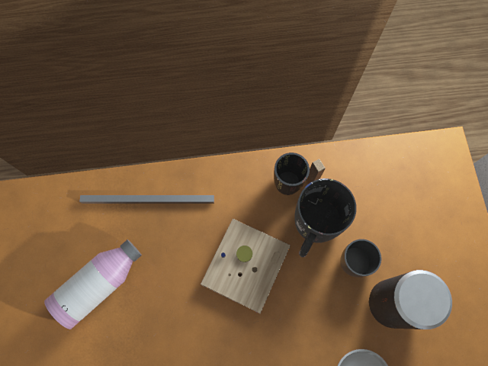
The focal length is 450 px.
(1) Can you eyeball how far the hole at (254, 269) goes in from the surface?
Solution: Approx. 0.3 inches
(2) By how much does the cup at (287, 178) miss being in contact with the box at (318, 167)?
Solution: Approx. 0.4 inches
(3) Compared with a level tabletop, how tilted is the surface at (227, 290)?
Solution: Approx. 1 degree
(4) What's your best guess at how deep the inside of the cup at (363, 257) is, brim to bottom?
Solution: Approx. 1.7 inches
